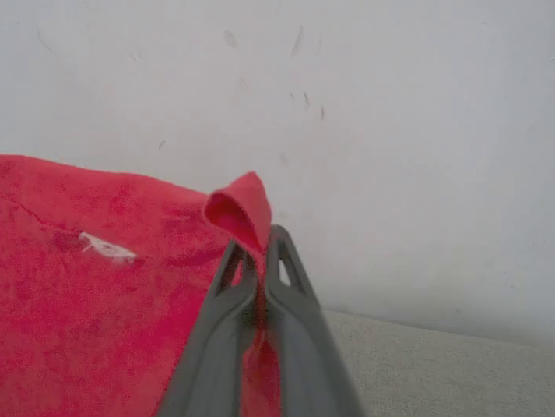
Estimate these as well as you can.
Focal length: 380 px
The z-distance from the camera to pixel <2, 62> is 40.4 centimeters.
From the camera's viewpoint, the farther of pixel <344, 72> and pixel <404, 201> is pixel <404, 201>.
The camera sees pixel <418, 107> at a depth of 37.4 centimeters.
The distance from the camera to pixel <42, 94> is 42.3 centimeters.
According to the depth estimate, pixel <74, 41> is 37.6 centimeters from the camera.
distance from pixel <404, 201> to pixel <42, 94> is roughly 43.7 centimeters
